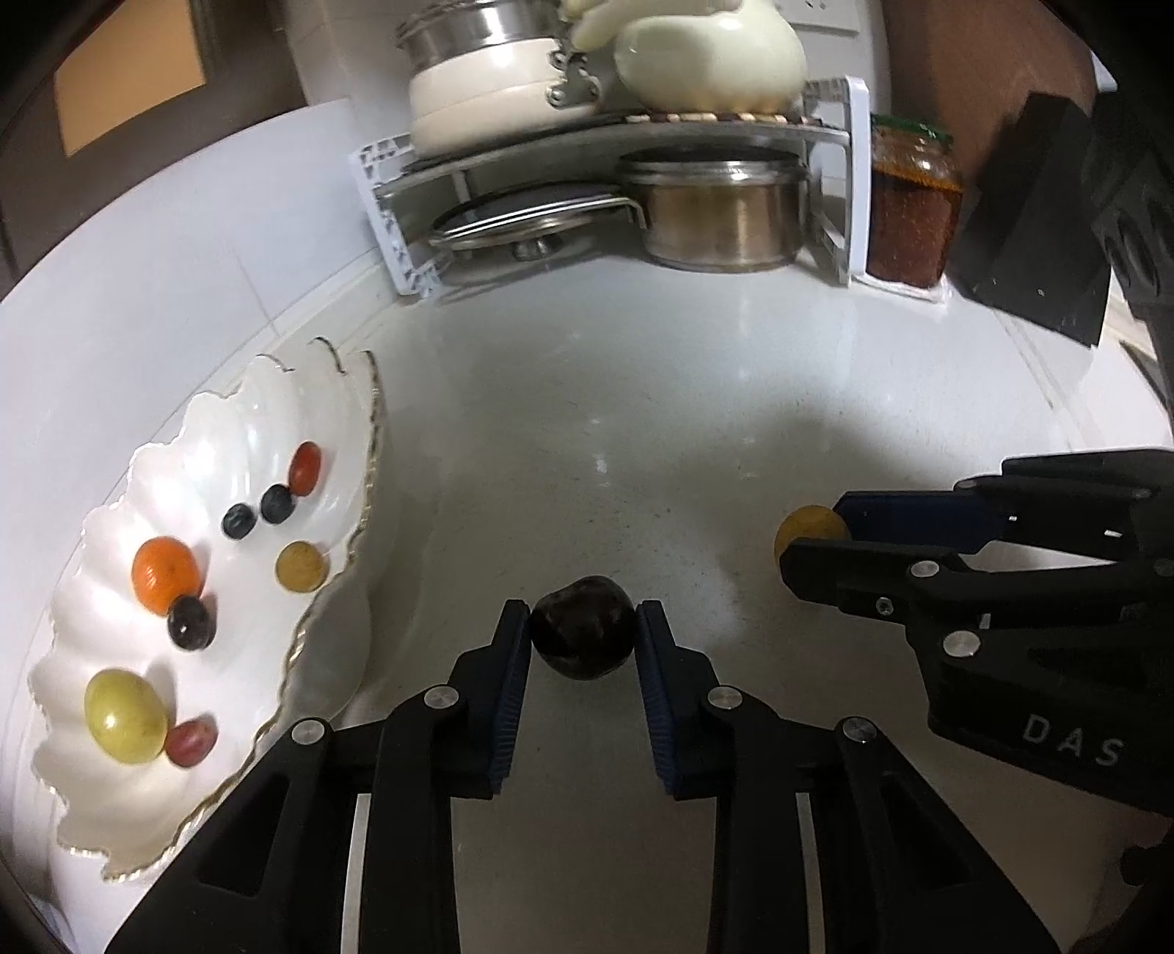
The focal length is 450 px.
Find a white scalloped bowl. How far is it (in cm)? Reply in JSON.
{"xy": [287, 657], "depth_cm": 8.0}
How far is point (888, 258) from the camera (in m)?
0.261
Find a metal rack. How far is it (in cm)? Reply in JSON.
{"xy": [413, 194], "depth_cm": 37.2}
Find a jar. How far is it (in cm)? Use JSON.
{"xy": [899, 177], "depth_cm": 20.2}
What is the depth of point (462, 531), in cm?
18.9
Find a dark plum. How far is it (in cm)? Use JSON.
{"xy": [585, 624], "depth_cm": 11.2}
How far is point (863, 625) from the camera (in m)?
0.128
